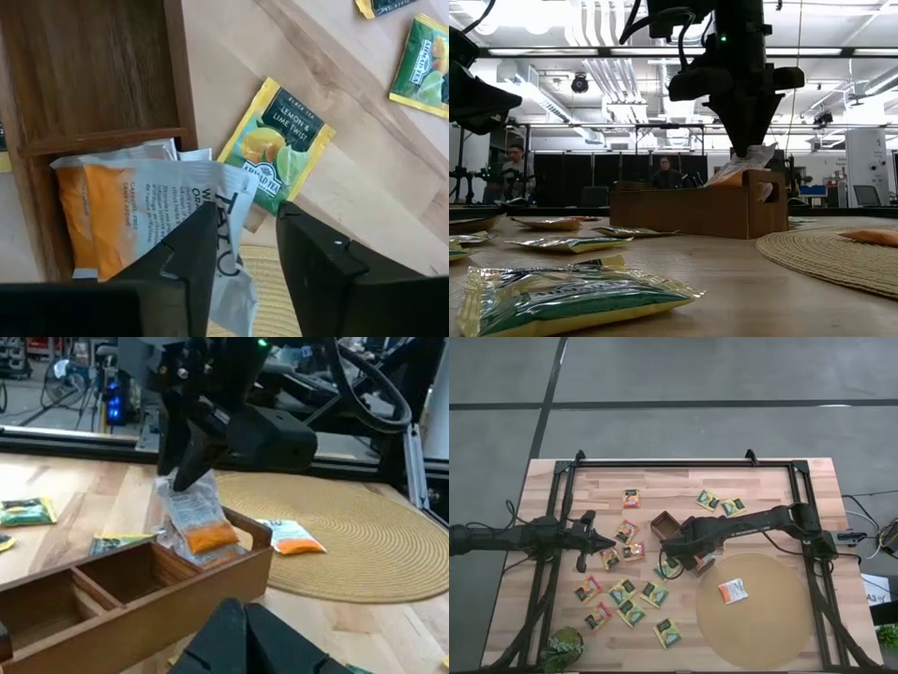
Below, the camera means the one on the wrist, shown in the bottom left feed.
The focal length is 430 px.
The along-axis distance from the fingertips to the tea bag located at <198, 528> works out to 25.7 centimetres.
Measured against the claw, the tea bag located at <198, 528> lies left.
